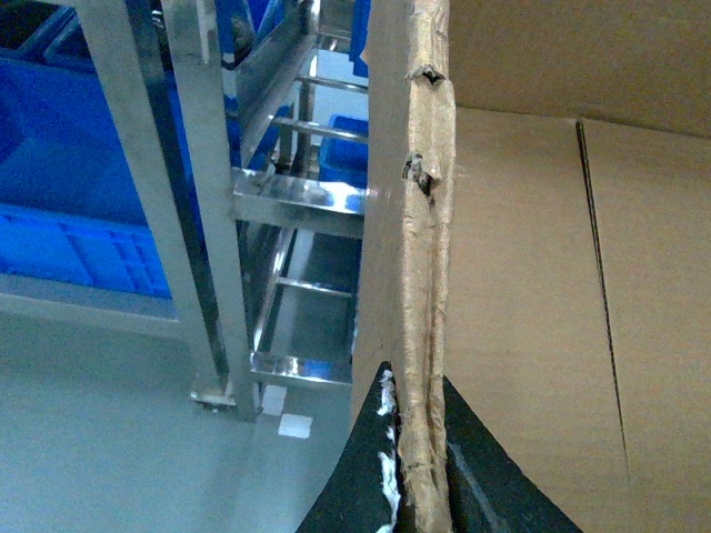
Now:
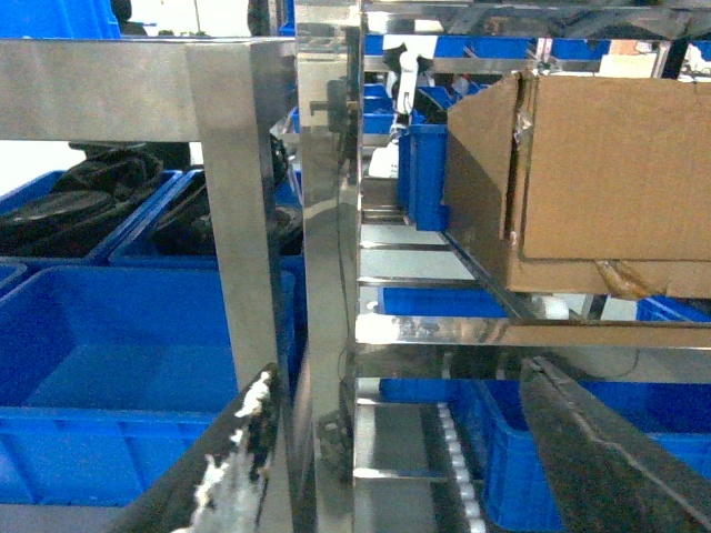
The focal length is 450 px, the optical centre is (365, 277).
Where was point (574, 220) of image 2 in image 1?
hidden
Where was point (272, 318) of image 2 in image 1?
[167, 166]
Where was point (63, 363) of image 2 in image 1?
[13, 155]
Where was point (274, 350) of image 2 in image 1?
[172, 190]
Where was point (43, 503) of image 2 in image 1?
[9, 272]
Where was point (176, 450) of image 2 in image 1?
[110, 249]
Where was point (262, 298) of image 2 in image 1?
[157, 150]
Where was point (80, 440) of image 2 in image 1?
[30, 232]
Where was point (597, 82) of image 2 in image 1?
out of view
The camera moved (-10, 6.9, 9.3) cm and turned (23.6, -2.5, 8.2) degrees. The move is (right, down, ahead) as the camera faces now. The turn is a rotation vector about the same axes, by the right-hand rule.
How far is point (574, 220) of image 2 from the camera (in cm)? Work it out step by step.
Match in image 1: hidden, so can't triangulate
Estimated depth ≈ 39.3 cm
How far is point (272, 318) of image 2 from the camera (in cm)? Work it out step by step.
Match in image 1: (167, 166)
Lens distortion: small
Without the rotation = (167, 166) rotated by (-23.6, 2.5, -8.2) degrees = (190, 382)
Shift in x = 190 − 272 = -82 px
Pixels from centre = 190 − 365 = -175 px
Depth = (focal length × move right − pixels from centre × move ahead) / shift = (450 × (-10) − (-175) × 9.3) / (-82) = (-4500 − (-1627.5)) / (-82) = -2872.5 / (-82) = 35.0 cm
